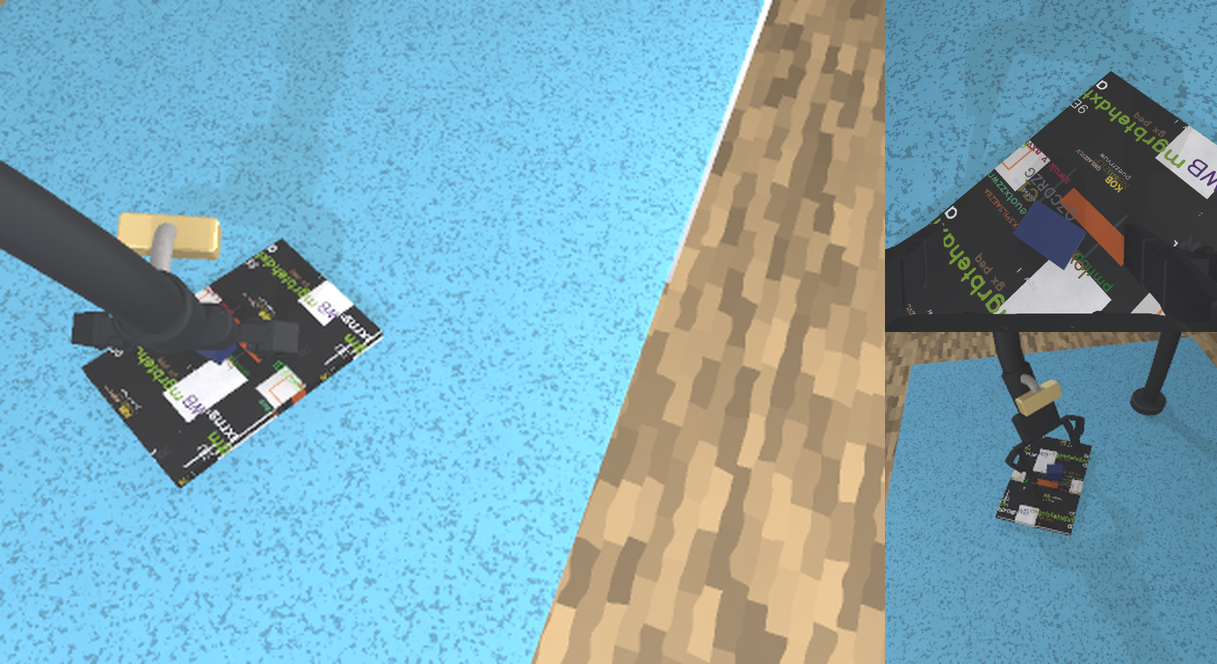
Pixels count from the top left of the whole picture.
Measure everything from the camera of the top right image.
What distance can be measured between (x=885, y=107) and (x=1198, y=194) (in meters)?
0.269

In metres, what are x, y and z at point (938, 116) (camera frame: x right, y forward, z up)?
(-0.101, 0.230, 0.044)

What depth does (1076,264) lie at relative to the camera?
6.50 inches

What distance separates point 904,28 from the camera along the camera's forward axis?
0.909ft

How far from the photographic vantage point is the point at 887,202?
0.202 metres

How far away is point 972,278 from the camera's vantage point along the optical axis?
0.542ft

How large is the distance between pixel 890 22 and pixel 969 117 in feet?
0.554

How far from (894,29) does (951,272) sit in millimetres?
267

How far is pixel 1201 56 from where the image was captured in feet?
0.769

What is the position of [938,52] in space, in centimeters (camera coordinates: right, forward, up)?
(-11.5, 26.0, 11.5)

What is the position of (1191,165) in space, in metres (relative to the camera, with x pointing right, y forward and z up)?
(0.095, 0.185, 0.000)

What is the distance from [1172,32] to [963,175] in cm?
22.7

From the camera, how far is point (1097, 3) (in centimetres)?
26.9

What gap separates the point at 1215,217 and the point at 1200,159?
40 millimetres

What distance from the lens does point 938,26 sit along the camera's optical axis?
0.899 ft

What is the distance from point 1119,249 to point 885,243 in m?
0.168

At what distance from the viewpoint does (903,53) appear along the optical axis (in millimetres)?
263

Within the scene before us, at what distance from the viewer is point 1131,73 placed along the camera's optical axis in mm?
233
